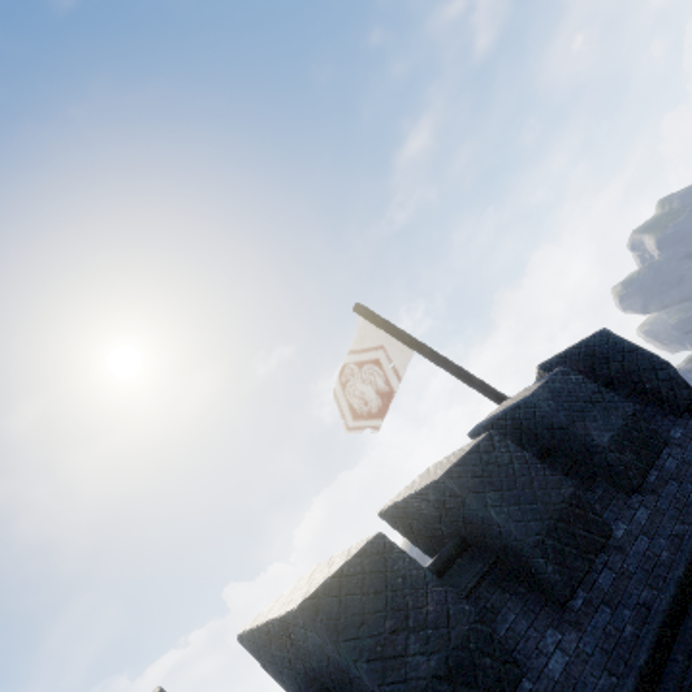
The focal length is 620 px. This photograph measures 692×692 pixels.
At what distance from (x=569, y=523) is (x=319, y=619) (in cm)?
343

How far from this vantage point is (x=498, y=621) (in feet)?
21.1

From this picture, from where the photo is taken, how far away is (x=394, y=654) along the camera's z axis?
5.24 m

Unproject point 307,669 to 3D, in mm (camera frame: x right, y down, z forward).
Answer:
(-364, 2984, 5492)

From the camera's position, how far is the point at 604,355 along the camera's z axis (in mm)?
11266

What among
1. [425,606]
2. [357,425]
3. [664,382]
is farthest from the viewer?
[357,425]

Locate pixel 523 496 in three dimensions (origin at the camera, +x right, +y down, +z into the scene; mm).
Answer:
(2023, 1786, 7306)

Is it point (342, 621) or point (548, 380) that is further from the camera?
point (548, 380)

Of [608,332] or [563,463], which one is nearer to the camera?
[563,463]

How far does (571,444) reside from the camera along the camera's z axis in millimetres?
8887

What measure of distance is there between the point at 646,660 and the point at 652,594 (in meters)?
1.00

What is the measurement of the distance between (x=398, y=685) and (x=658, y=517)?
199 inches

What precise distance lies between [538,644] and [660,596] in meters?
1.92

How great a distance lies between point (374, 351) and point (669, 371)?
5.38m

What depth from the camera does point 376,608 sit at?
18.2ft

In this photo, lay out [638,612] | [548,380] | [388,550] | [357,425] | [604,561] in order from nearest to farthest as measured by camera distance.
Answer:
[388,550] → [638,612] → [604,561] → [548,380] → [357,425]

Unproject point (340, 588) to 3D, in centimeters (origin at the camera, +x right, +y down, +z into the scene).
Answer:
(-7, 227, 561)

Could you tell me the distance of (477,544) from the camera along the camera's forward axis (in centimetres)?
719

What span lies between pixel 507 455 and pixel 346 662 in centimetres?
362

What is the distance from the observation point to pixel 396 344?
13.0m

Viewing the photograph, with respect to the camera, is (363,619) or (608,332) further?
(608,332)

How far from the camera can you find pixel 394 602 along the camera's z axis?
5656 mm

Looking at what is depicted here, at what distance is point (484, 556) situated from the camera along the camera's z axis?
7.01 meters
